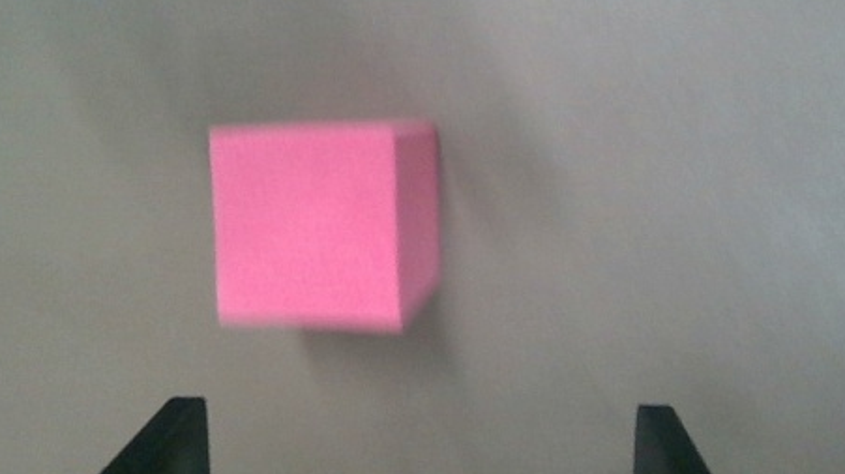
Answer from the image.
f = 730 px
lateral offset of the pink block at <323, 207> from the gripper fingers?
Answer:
Approximately 3.3 centimeters left.
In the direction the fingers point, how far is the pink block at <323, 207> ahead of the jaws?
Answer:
5.8 centimeters along the approach axis.
